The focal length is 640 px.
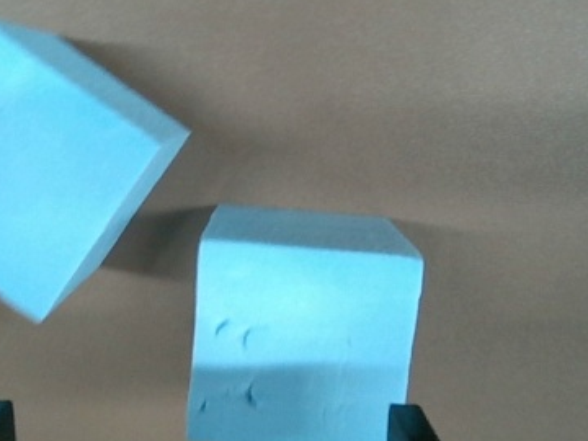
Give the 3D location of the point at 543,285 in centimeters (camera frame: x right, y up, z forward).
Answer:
(8.8, -2.3, 23.3)

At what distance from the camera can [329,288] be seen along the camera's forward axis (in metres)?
0.17

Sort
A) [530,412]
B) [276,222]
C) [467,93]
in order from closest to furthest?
[276,222]
[467,93]
[530,412]

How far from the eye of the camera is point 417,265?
0.17 meters

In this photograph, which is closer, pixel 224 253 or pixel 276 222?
pixel 224 253

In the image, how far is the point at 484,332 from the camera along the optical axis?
9.29 inches

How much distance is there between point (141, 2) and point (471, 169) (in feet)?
0.42

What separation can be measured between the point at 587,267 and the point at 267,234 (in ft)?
0.40

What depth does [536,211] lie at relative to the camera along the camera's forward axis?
22.8cm

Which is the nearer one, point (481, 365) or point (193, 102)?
point (193, 102)

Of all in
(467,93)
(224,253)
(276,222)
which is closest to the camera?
(224,253)

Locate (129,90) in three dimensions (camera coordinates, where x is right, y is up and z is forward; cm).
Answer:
(-5.6, 4.4, 21.0)

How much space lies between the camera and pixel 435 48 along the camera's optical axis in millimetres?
217

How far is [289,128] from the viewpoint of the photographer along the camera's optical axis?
0.722ft

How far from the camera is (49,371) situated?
0.770 ft

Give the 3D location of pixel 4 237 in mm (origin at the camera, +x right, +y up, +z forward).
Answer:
(-78, -5, 165)

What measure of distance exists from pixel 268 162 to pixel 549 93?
9.8cm

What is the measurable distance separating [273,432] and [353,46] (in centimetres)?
12.7

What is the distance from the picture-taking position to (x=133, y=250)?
227 millimetres

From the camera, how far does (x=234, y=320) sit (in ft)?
0.56

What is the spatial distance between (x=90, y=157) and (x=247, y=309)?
58 millimetres

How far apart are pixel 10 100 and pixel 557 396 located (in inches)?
8.33
